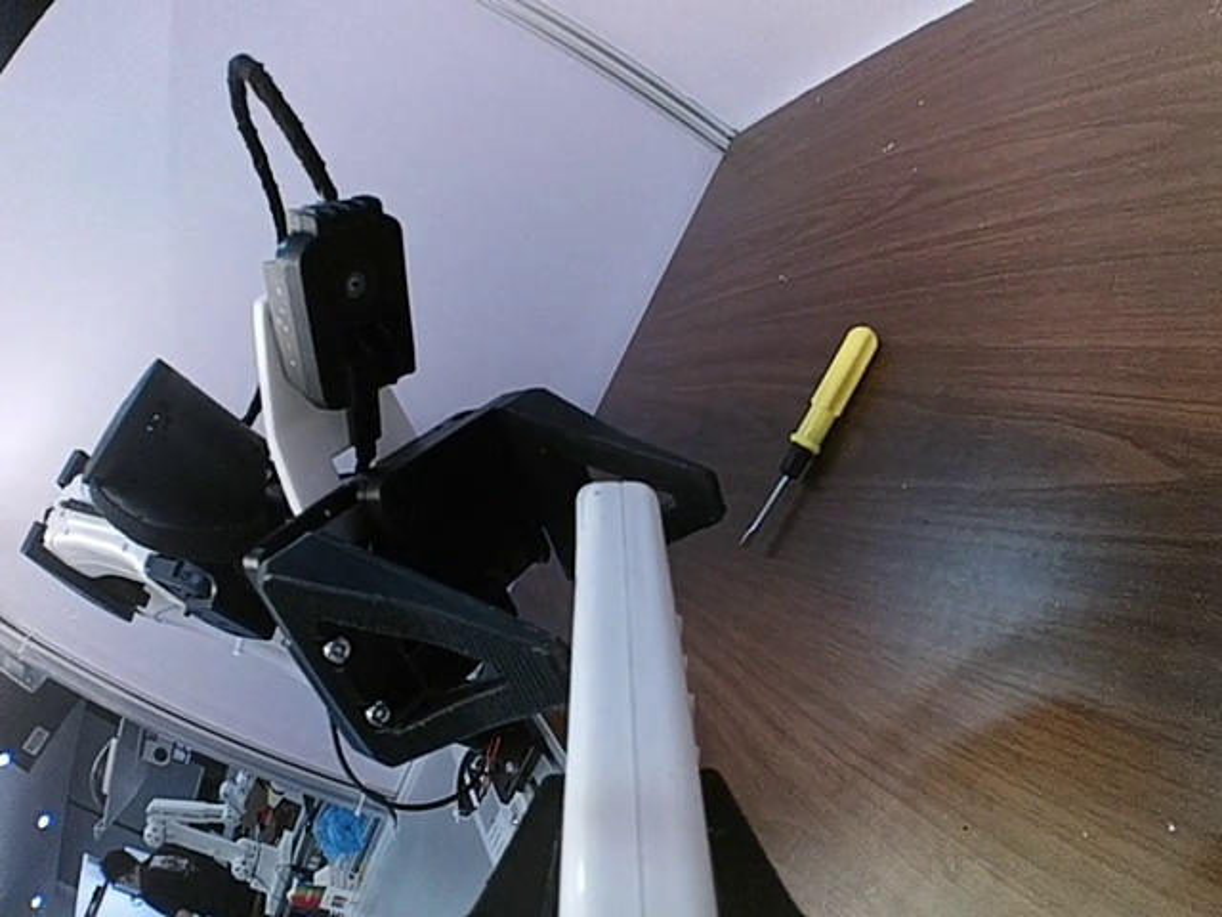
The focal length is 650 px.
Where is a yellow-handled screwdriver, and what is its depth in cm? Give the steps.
Position in the image: (854, 354)
Endpoints: (755, 534), (869, 329)
Span in the image = √((869 - 755)² + (534 - 329)²) = 235 px
Real span ≈ 14.0 cm
Depth = focal length × real span / span in the image = 650 × 14.0 / 235 = 38.7 cm
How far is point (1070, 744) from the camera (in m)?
0.170
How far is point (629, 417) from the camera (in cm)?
64.8
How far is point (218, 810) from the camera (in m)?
1.016
